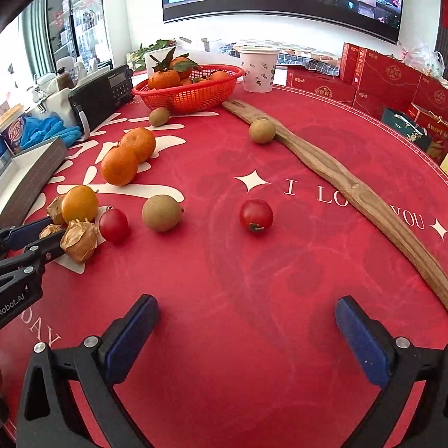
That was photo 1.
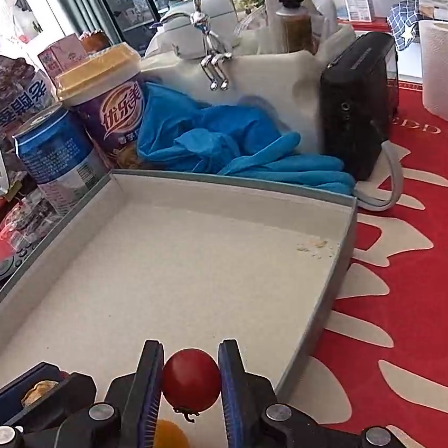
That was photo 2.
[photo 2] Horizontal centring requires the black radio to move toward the left.
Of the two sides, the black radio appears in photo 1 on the left.
